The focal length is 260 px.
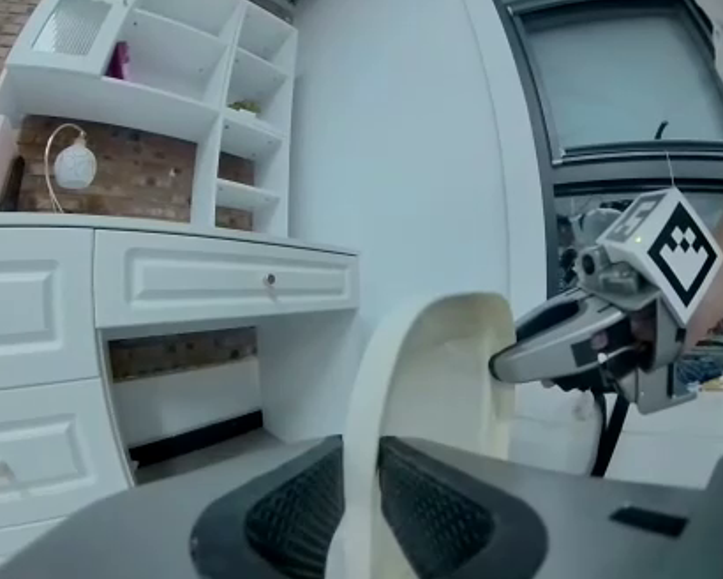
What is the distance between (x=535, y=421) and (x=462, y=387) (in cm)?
63.9

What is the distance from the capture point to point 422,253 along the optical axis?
81.2 cm

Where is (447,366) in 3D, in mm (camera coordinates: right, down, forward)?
(51, 46, 152)

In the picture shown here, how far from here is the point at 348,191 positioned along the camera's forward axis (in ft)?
3.289

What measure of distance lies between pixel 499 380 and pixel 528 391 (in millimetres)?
580

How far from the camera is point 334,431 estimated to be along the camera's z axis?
0.824 metres

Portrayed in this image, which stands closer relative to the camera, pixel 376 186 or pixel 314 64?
pixel 376 186

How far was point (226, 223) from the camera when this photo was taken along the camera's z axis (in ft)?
3.566

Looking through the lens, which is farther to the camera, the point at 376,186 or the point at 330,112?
the point at 330,112

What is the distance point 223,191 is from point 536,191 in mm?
967

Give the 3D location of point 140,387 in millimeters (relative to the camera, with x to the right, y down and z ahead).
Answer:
(-799, 345, 753)

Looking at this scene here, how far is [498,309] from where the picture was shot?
0.168 metres

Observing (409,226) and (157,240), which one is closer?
(157,240)

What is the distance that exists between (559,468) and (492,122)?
0.970 meters

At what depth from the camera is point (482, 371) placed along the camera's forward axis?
0.577ft

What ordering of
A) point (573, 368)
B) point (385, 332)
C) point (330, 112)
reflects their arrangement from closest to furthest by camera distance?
1. point (385, 332)
2. point (573, 368)
3. point (330, 112)

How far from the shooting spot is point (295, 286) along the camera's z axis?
0.577m

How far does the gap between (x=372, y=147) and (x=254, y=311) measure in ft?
2.492

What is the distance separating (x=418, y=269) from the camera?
32.33 inches

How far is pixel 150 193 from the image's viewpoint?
838mm

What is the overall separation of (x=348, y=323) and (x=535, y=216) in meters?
0.587

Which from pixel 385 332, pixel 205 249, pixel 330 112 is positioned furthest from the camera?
pixel 330 112

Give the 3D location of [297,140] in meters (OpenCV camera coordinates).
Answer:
(-0.316, -0.746, 1.217)
